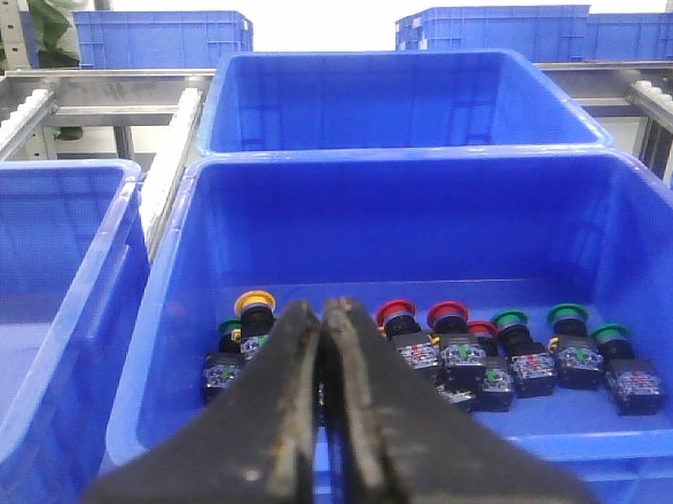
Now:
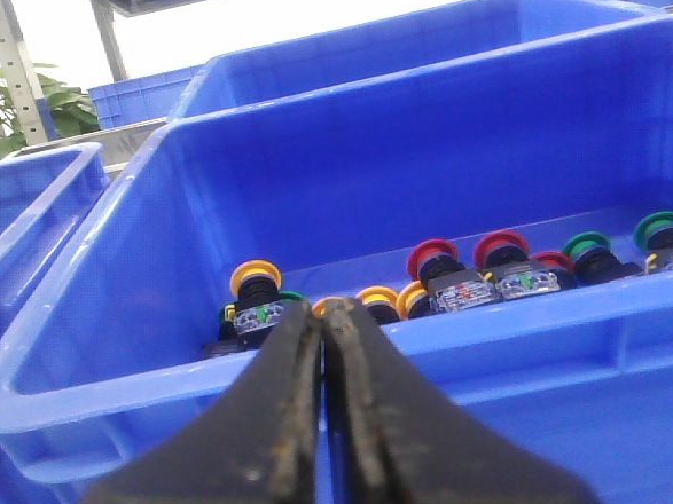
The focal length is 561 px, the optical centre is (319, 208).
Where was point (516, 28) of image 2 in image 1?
[495, 84]
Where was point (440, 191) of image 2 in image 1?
[410, 246]
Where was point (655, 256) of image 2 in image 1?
[557, 339]
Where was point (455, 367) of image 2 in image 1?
hidden
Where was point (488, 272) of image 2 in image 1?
[437, 336]
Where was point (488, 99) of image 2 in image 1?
[463, 187]
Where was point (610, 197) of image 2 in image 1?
[537, 271]
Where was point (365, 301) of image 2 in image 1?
hidden
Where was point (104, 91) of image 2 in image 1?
[89, 17]
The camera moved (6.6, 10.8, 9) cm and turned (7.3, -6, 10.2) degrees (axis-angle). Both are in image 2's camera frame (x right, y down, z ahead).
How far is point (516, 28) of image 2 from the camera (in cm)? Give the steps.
Match in image 1: (495, 84)
Lens distortion: small
With the camera's turn undone = (495, 84) rotated by (-7.3, 6, -10.2) degrees = (537, 119)
Disparity in y = 119 − 28 = 91 px
Pixels from centre = 119 − 208 = -89 px
Depth = (focal length × move down − pixels from centre × move ahead) ÷ disparity = (561 × 10.8 − (-89) × 9) ÷ 91 = (6058.8 − (-801)) ÷ 91 = 6859.8 ÷ 91 = 75.4 cm
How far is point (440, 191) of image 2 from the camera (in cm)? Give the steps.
Match in image 1: (410, 246)
Lens distortion: small
With the camera's turn undone = (410, 246) rotated by (-7.3, 6, -10.2) degrees = (485, 297)
Disparity in y = 297 − 191 = 106 px
Pixels from centre = 297 − 208 = 89 px
Depth = (focal length × move down − pixels from centre × move ahead) ÷ disparity = (561 × 10.8 − 89 × 9) ÷ 106 = (6058.8 − 801) ÷ 106 = 5257.8 ÷ 106 = 49.6 cm
